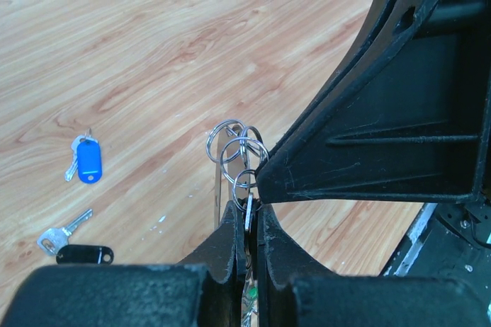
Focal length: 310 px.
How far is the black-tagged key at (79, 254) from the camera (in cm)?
27.1
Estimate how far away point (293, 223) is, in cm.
34.5
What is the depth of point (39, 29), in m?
0.376
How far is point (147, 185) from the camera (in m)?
0.326
